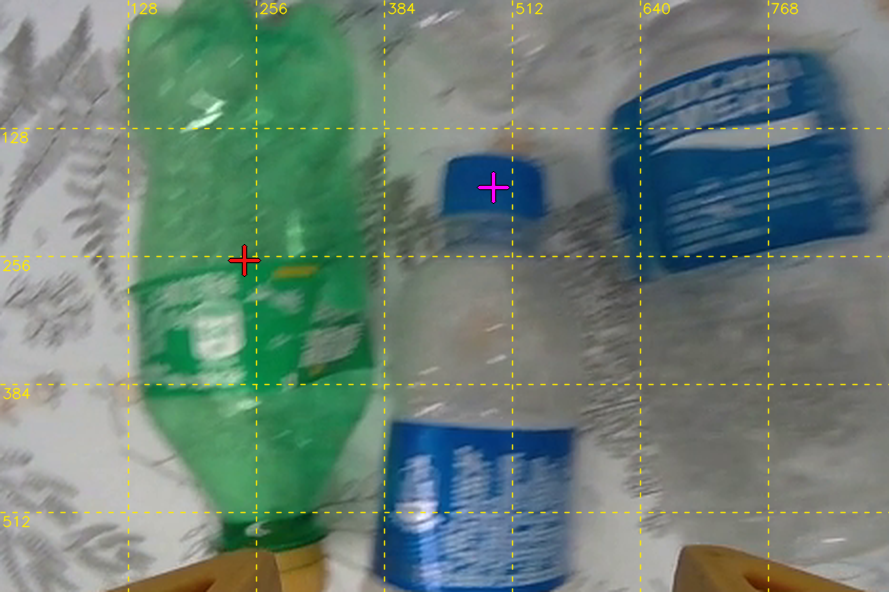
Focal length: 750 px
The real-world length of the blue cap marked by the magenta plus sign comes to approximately 3 cm.
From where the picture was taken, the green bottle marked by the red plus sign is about 19 cm away.
